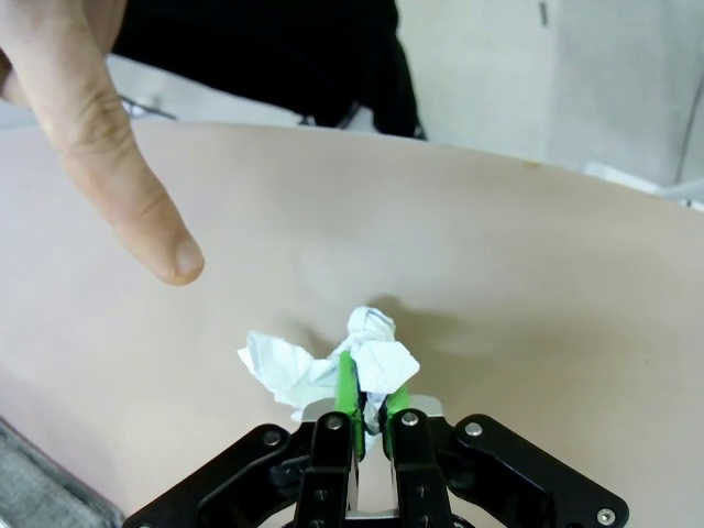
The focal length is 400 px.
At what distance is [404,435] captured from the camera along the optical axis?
10.0 cm

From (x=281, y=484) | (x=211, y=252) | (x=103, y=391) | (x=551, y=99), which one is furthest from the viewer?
(x=551, y=99)

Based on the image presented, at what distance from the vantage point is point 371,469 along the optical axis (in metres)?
0.172

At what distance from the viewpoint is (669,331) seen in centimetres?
13.4

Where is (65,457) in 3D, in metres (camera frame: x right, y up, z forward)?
(-0.229, -0.145, 0.243)

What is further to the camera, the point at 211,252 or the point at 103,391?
the point at 103,391

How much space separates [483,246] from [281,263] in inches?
3.43

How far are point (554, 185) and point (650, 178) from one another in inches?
41.54

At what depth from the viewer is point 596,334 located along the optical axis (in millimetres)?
144

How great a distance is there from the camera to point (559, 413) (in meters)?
0.150

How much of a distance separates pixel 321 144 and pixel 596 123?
1051 millimetres

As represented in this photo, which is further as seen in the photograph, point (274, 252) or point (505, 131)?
point (505, 131)

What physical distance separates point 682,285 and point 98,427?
343mm

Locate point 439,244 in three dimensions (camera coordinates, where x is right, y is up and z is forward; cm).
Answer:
(3.6, 1.3, 15.9)

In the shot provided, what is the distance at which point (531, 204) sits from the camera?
0.148 m

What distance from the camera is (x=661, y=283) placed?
0.134 metres

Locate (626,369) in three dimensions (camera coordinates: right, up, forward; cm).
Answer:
(11.8, -4.0, 14.1)

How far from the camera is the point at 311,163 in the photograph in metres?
0.171

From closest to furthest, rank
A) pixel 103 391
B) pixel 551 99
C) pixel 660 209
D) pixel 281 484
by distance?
1. pixel 281 484
2. pixel 660 209
3. pixel 103 391
4. pixel 551 99

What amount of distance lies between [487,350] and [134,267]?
0.605 feet

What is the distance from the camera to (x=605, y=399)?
0.473 feet

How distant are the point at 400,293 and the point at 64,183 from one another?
22.9 centimetres

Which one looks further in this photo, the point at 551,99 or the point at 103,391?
the point at 551,99
